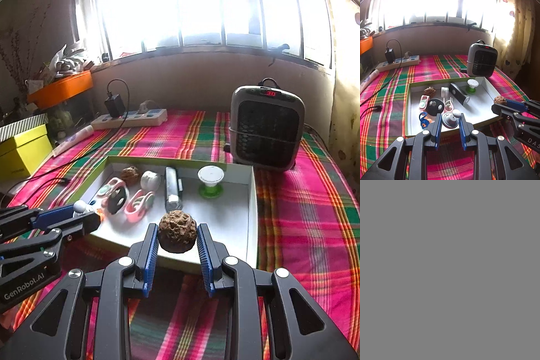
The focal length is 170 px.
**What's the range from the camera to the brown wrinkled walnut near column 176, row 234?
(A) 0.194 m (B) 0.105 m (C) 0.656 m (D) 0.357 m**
B

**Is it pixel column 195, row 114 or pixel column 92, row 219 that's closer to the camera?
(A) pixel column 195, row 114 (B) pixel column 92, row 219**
B

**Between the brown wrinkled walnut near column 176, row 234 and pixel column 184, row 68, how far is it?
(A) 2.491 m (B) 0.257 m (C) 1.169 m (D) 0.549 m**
D

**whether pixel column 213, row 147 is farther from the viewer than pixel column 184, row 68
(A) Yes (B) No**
B

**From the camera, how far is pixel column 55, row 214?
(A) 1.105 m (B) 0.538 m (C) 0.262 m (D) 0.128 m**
D

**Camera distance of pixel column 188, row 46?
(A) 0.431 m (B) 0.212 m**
A

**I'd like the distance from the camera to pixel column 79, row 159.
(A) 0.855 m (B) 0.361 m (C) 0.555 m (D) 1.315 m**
B

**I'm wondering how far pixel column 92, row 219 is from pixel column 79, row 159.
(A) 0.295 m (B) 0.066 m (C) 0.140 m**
A

